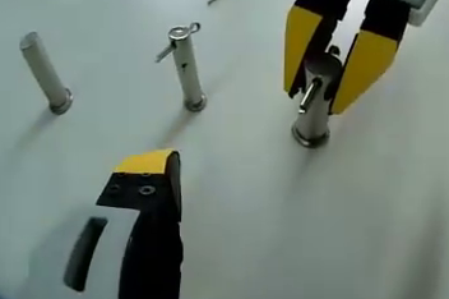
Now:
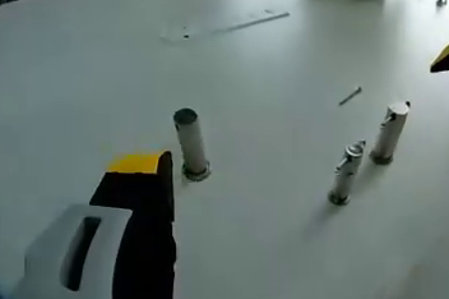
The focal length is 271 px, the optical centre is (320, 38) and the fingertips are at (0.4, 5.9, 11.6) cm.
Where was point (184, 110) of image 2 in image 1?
[29, 35]
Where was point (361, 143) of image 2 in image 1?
[193, 26]
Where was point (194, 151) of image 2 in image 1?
[50, 80]
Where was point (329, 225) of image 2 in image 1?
[185, 135]
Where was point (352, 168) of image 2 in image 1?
[184, 56]
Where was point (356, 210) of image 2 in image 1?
[212, 113]
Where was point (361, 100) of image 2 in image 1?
out of view
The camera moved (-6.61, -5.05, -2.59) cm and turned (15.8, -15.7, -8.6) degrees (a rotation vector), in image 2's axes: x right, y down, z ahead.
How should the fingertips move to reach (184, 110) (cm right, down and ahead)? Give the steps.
Match in image 1: (29, 35)
Lens distortion: too large to triangulate
Depth ≈ 18.4 cm
Right of the camera ≈ -10.5 cm
Down from the camera ≈ 5.5 cm
From the fingertips = (right, down, depth) − fingertips = (-10.5, 5.5, 18.4) − (0.4, 5.9, 11.6) = (-10.9, -0.4, 6.8) cm
Would the fingertips close on that exact spot? no
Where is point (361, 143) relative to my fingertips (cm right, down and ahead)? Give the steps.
Match in image 1: (193, 26)
Lens distortion: too large to triangulate
Depth ≈ 19.3 cm
Right of the camera ≈ 3.1 cm
Down from the camera ≈ 7.9 cm
From the fingertips = (right, down, depth) − fingertips = (3.1, 7.9, 19.3) − (0.4, 5.9, 11.6) = (2.7, 2.0, 7.7) cm
Would the fingertips close on that exact spot? no
